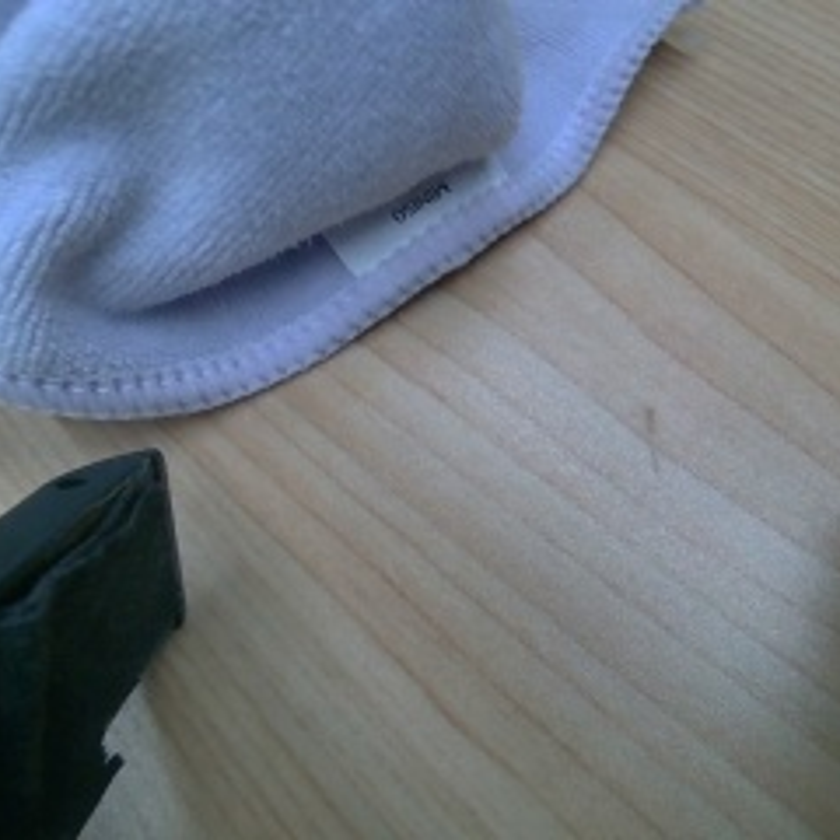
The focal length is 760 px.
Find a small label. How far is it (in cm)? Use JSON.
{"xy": [379, 232], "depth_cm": 12.3}
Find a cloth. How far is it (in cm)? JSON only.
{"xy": [215, 173], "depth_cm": 9.9}
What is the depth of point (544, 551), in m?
0.105
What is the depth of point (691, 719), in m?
0.096
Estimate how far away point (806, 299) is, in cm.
12.3
